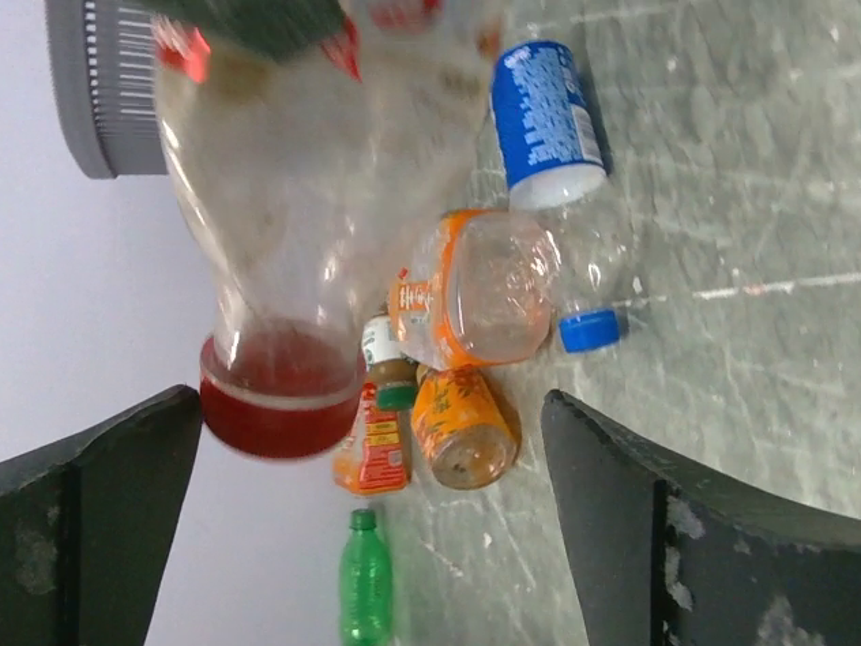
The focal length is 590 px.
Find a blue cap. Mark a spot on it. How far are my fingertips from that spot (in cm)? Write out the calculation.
Where the fingertips would meet: pixel (369, 400), depth: about 14.9 cm
Blue cap: pixel (589, 330), depth: about 31.1 cm
Forward = object depth - fingertip depth = 31.1 - 14.9 = 16.2 cm
Right of the fingertips: about 11.0 cm
Down from the fingertips: about -1.8 cm
Distance = sqrt(forward^2 + right^2 + down^2) = sqrt(16.2^2 + 11.0^2 + (-1.8)^2) = 19.7 cm
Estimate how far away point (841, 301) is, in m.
0.219
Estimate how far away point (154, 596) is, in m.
0.123
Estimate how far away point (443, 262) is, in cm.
38.4
